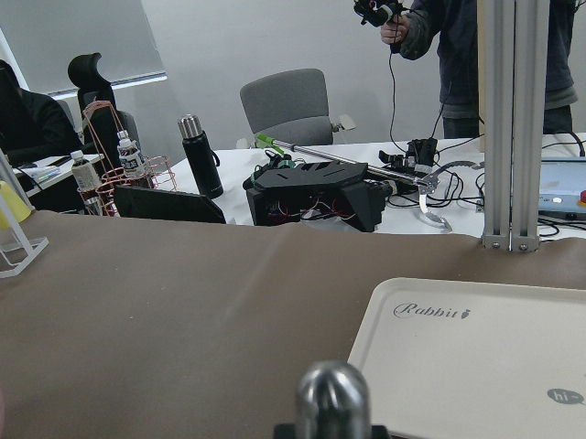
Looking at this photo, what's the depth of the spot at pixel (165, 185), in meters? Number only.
1.408
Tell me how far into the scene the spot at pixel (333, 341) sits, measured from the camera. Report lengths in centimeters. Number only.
50.5
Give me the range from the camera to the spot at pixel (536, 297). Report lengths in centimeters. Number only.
49.2
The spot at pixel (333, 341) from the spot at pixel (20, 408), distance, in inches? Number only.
15.5
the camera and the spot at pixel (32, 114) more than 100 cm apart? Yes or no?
Yes
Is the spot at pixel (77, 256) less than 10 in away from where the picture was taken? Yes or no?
No
